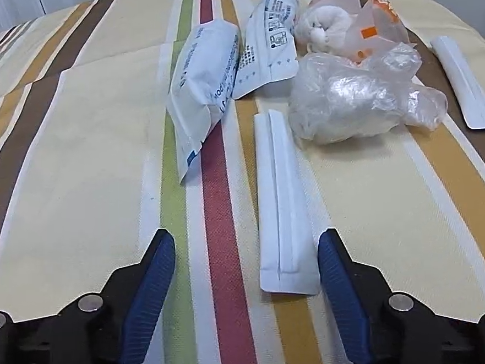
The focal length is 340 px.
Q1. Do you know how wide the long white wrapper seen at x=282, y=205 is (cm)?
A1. 2.1 cm

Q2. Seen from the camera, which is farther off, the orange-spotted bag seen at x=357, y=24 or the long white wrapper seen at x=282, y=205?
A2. The orange-spotted bag

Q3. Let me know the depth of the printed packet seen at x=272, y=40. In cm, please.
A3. 19.2 cm

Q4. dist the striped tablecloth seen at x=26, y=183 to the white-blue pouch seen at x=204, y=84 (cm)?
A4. 11.9 cm

